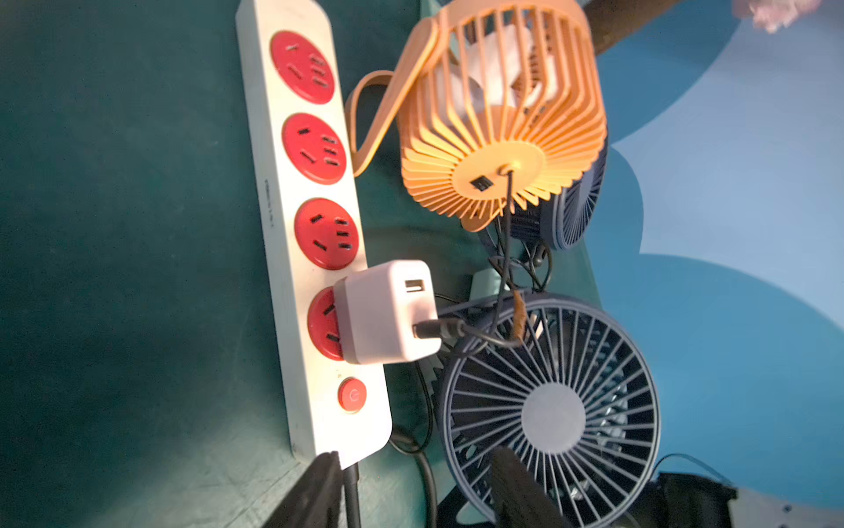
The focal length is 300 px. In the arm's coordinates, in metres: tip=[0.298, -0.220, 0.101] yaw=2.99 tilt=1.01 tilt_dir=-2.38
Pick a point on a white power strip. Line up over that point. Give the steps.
White power strip: at (335, 393)
Going straight down, the gripper lands at: (331, 417)
Gap right in the image ≈ 0.002 m
Gap up in the image ≈ 0.009 m
Image right, in the arm's axes = (cos(yaw), sin(yaw)) = (cos(2.99), sin(2.99)) = (-0.989, 0.151)
Image up, in the arm's axes = (-sin(yaw), cos(yaw)) = (-0.151, -0.989)
Move = gap right * image right + gap up * image up = 0.002 * (-0.989, 0.151) + 0.009 * (-0.151, -0.989) = (-0.003, -0.009) m
New position = tip + move = (0.298, -0.220) + (-0.003, -0.009) = (0.295, -0.229) m
Length of the move = sqrt((-0.003)^2 + (-0.009)^2) = 0.009 m
Lined up before moving (within 0.02 m)? 0.009 < 0.02, so yes
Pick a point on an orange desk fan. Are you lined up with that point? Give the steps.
Orange desk fan: at (493, 100)
Going straight down, the gripper lands at: (331, 417)
Gap right in the image ≈ 0.038 m
Gap up in the image ≈ 0.140 m
Image right, in the arm's axes = (cos(yaw), sin(yaw)) = (cos(2.99), sin(2.99)) = (-0.989, 0.151)
Image up, in the arm's axes = (-sin(yaw), cos(yaw)) = (-0.151, -0.989)
Move = gap right * image right + gap up * image up = 0.038 * (-0.989, 0.151) + 0.140 * (-0.151, -0.989) = (-0.059, -0.133) m
New position = tip + move = (0.298, -0.220) + (-0.059, -0.133) = (0.239, -0.353) m
Length of the move = sqrt((-0.059)^2 + (-0.133)^2) = 0.145 m
Lined up (within 0.02 m)? 0.145 >= 0.02, so no
